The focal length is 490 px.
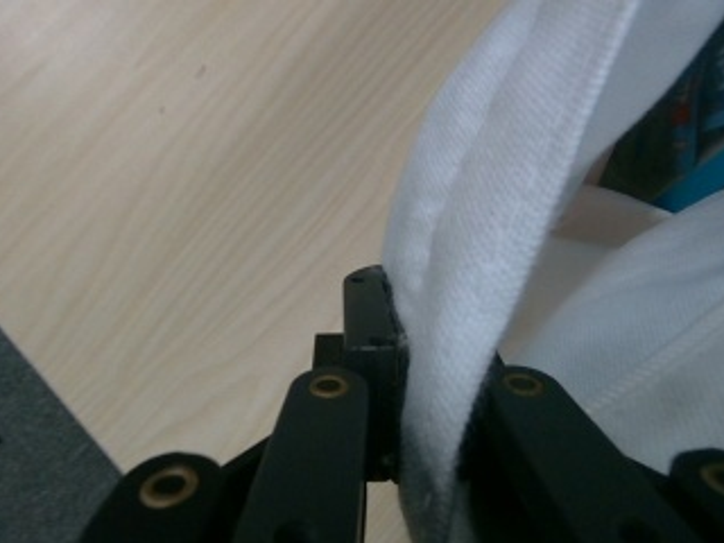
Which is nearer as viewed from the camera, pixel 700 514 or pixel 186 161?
pixel 700 514

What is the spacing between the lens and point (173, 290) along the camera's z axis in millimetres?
267

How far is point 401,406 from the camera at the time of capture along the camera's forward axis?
87 millimetres

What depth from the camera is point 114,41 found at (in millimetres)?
306

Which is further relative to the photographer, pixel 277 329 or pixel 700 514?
pixel 277 329

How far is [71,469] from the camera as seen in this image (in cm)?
99.2

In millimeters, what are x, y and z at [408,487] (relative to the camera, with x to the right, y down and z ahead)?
(8, 37, 85)

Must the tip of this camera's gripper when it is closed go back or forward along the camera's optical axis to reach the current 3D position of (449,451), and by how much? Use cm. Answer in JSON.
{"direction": "back", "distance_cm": 3.7}

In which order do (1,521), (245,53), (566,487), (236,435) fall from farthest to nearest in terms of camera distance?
(1,521), (245,53), (236,435), (566,487)

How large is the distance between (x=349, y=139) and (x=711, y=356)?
0.638ft

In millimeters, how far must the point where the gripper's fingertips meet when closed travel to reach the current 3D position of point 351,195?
160

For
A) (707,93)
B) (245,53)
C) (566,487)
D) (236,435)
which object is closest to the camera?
(566,487)

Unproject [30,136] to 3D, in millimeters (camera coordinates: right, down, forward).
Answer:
(-207, -84, 299)

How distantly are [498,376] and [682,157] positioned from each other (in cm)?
16.5

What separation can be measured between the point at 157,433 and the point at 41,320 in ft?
0.313

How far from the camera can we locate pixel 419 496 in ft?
0.268

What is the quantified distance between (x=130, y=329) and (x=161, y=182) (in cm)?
8.6

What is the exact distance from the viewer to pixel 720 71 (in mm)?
165

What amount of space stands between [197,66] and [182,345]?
16.7 centimetres

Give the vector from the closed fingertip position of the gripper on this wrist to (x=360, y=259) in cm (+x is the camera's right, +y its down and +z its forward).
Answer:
(-0.9, -1.3, 14.4)

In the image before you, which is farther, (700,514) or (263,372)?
(263,372)

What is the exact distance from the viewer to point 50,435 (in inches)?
39.83

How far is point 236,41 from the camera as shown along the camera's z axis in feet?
0.967

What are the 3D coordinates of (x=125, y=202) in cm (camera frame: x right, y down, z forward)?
(-13.7, -4.0, 28.1)

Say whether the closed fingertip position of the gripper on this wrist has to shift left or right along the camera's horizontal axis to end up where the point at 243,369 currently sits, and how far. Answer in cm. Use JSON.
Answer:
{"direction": "left", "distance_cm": 7.0}

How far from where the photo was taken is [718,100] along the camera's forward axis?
168mm
